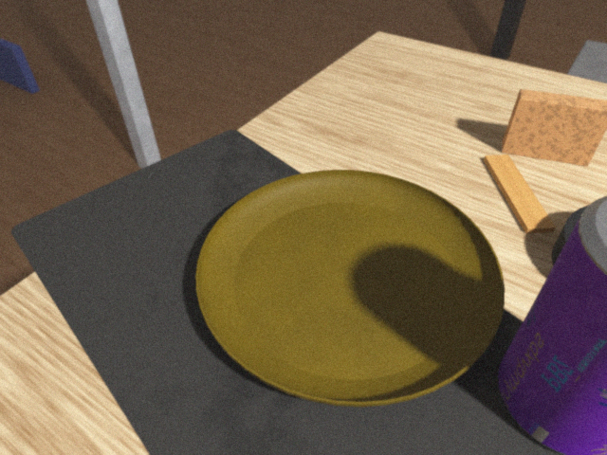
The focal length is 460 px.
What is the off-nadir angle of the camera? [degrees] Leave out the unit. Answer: 46
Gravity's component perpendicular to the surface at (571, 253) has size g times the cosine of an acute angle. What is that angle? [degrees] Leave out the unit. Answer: 90
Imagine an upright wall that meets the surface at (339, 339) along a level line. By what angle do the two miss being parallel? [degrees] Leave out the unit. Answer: 90
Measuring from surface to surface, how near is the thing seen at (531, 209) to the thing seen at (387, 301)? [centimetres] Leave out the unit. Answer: 5.0
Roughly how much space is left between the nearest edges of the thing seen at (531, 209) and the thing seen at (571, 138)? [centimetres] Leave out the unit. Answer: 0.9
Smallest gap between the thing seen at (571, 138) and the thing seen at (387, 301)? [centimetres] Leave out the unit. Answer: 11.6
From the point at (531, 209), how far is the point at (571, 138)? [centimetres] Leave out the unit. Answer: 8.8
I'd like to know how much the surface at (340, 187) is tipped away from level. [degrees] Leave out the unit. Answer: 30
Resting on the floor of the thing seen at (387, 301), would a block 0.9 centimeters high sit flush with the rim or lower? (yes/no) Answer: Yes.
